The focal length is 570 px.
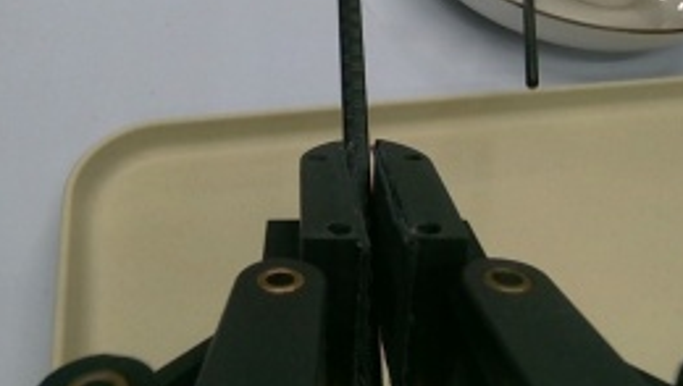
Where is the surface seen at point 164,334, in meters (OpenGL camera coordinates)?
(-0.053, -0.042, -0.168)

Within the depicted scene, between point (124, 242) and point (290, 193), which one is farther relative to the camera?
point (290, 193)

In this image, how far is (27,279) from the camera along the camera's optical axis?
0.574 ft

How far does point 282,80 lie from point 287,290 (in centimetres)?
20.0

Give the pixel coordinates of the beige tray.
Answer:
(665, 237)

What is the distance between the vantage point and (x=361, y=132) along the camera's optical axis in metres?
0.104

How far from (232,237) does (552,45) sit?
0.689 ft

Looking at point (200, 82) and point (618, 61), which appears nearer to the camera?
point (200, 82)

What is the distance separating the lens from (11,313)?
0.548 feet

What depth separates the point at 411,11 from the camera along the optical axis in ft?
1.025

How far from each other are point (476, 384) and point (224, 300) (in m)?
0.119

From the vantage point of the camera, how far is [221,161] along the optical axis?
216 mm

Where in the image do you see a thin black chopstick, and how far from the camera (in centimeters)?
(350, 11), 12.4 centimeters

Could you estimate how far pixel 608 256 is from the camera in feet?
0.705

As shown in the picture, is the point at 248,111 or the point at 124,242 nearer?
the point at 124,242

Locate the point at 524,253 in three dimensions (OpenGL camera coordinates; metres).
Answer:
(0.065, -0.021, -0.210)

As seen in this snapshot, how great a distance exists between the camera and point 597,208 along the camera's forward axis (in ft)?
0.754

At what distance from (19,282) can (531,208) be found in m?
0.182

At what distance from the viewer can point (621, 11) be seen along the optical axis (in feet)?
1.060
